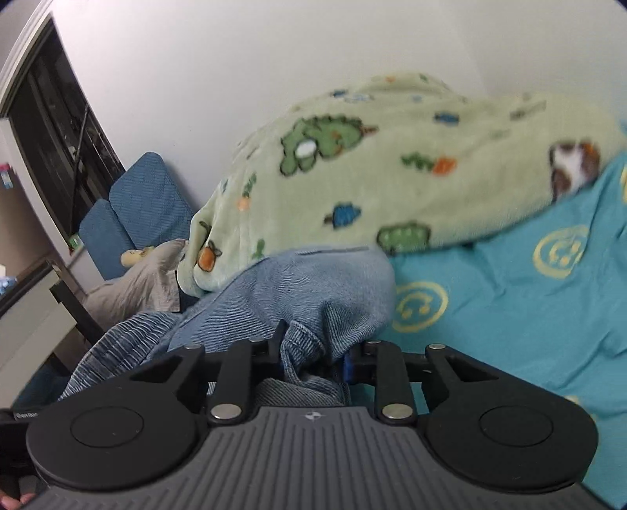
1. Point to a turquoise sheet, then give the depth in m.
column 510, row 314, 0.221 m
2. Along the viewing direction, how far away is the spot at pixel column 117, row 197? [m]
1.035
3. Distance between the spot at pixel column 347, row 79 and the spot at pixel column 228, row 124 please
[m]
0.459
